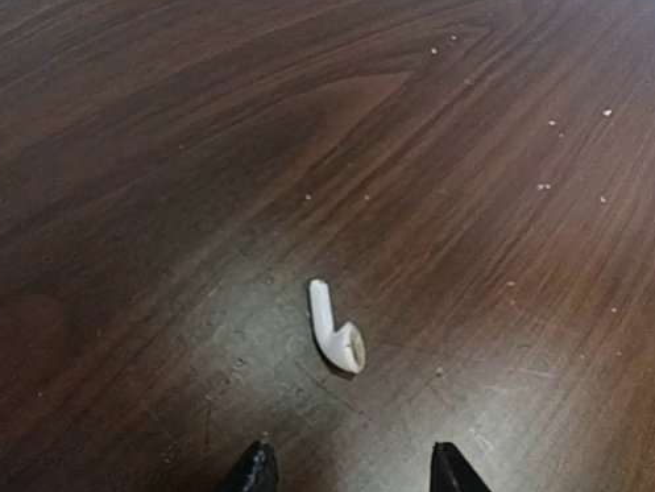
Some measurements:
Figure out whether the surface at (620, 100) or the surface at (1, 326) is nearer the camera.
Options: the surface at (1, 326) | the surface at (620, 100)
the surface at (1, 326)
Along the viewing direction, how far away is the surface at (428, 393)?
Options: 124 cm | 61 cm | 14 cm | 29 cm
14 cm
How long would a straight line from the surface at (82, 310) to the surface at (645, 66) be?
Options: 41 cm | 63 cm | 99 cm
41 cm
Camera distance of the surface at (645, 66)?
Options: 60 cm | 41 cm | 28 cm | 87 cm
28 cm
